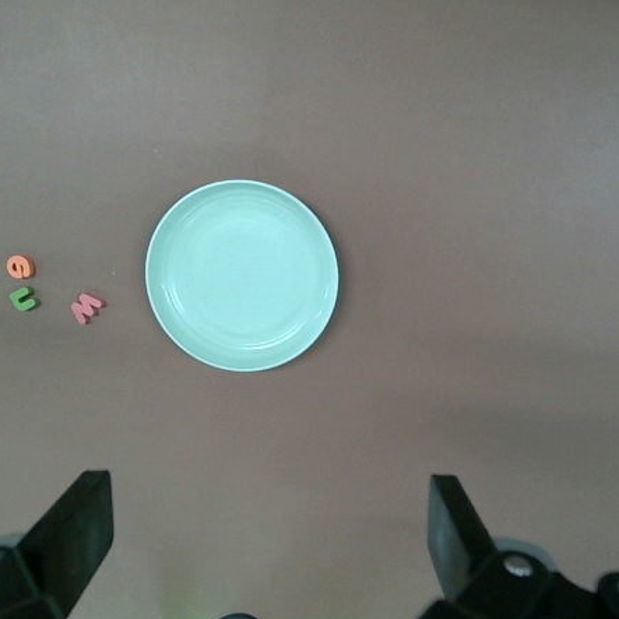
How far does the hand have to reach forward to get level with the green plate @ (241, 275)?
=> around 16.3 inches
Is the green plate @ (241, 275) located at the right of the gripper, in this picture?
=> no
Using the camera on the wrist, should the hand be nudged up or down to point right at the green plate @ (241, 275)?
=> up
